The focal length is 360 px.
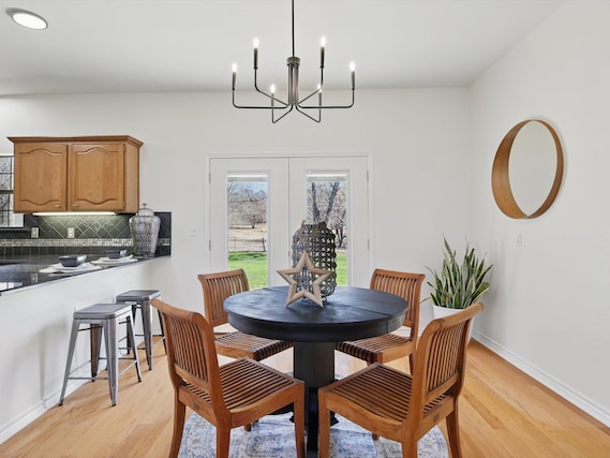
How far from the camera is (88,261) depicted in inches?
142

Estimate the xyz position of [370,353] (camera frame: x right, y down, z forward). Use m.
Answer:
(0.39, 0.74, 2.16)

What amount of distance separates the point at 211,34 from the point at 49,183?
2.35 metres

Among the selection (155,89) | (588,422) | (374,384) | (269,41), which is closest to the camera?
(374,384)

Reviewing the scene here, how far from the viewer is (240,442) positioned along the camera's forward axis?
78.0 inches

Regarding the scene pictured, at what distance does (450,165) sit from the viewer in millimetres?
3999

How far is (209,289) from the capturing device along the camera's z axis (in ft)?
8.11

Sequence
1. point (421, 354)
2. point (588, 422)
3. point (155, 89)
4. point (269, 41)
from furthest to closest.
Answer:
point (155, 89), point (269, 41), point (588, 422), point (421, 354)

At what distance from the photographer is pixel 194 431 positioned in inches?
81.1

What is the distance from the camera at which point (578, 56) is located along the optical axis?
8.12 feet

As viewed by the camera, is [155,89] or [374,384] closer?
[374,384]

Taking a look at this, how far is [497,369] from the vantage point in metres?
3.07

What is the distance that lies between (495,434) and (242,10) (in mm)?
3144

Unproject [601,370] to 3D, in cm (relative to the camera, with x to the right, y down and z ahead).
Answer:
(183, 87, 229)

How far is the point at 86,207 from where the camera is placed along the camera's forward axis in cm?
367

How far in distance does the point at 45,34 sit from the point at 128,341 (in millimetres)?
2550

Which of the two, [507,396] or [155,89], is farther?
[155,89]

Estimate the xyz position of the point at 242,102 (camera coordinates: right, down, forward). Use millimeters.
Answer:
(-699, -1414, 3999)

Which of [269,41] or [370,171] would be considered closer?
[269,41]

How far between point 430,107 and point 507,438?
3.18m

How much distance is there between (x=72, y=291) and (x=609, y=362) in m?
3.57

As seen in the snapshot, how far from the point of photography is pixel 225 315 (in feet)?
8.35

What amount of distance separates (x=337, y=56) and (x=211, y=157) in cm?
169
